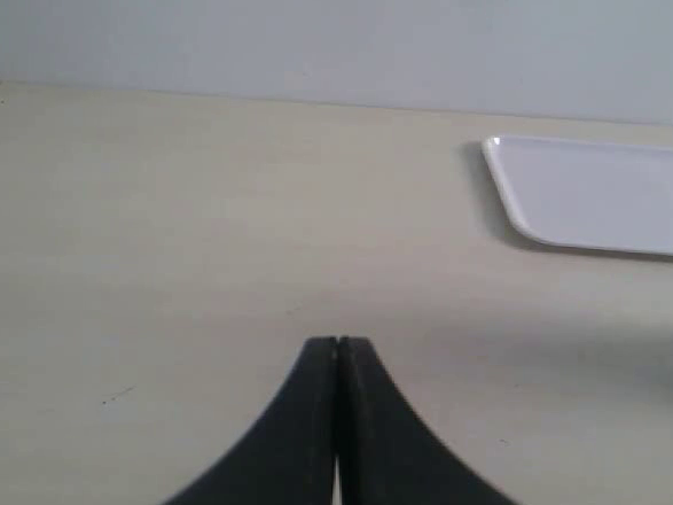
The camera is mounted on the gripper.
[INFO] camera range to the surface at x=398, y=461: 3 in.
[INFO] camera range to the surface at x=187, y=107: 25 in.
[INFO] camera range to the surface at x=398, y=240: 18 in.
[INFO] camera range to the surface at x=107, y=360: 13 in.
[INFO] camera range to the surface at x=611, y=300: 16 in.
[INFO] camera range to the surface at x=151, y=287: 16 in.
